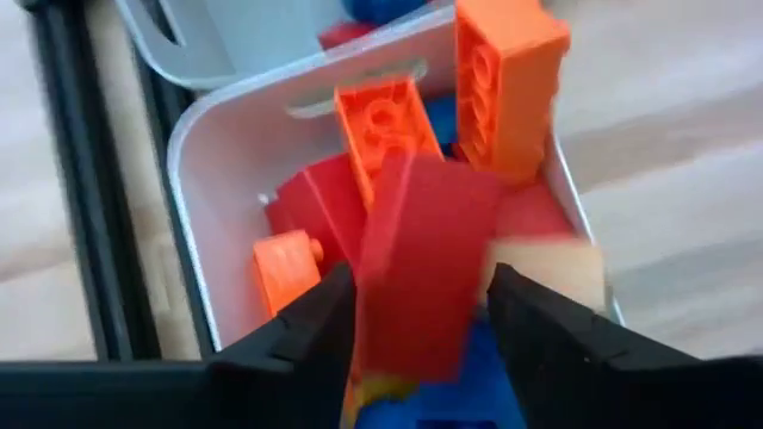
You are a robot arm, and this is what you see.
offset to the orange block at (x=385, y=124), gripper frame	10 mm left, 38 mm up and 56 mm forward
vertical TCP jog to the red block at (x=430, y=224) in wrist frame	19 mm up
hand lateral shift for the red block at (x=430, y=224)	2 mm right
